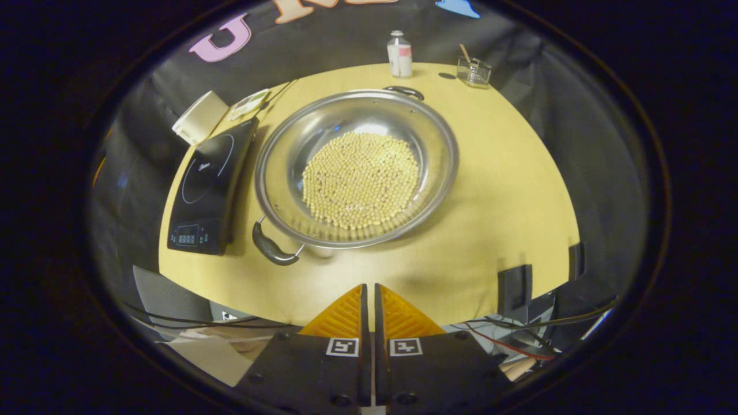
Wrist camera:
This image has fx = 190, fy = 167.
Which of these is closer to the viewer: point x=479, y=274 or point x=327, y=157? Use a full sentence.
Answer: Of point x=479, y=274 and point x=327, y=157, the shallower in depth is point x=479, y=274.
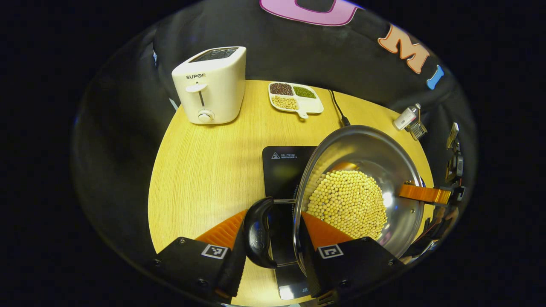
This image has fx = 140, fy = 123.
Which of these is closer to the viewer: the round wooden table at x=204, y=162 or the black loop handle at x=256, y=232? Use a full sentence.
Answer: Of the round wooden table at x=204, y=162 and the black loop handle at x=256, y=232, the shallower in depth is the black loop handle.
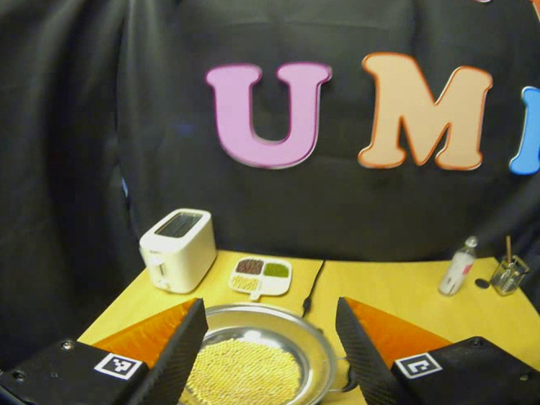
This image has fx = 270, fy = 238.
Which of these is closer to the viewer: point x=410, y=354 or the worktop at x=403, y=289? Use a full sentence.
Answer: Of point x=410, y=354 and the worktop at x=403, y=289, the shallower in depth is point x=410, y=354.
